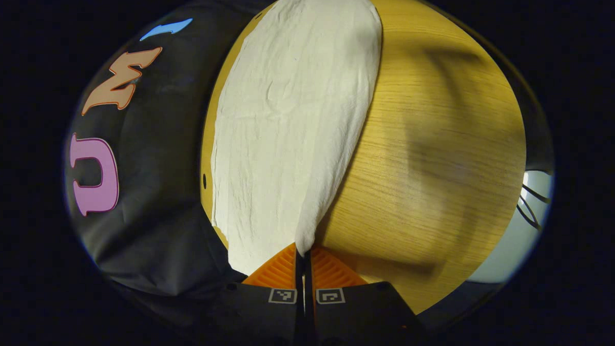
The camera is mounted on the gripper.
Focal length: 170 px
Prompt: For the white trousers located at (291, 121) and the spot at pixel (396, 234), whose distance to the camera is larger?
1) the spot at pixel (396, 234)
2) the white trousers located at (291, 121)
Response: 2

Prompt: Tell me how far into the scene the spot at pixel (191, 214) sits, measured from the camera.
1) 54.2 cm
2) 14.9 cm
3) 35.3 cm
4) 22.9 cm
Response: 1

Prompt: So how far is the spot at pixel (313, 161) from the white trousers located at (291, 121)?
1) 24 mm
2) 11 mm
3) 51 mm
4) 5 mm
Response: 3

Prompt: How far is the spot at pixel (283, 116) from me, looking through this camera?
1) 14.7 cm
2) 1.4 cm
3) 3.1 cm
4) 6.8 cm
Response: 1

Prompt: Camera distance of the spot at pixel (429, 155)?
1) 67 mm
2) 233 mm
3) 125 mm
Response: 1

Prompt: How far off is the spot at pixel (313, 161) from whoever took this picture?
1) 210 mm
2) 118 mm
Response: 2

